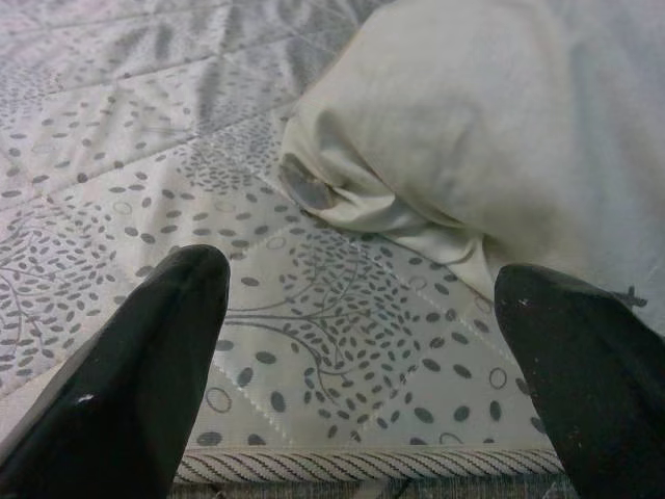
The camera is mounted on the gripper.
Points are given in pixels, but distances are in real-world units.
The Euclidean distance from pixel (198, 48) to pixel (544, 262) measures 34.8 cm.
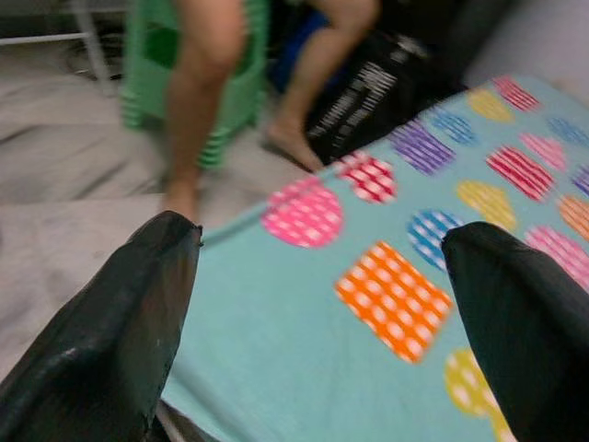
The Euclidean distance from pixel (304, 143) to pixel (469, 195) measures 59.4 cm.
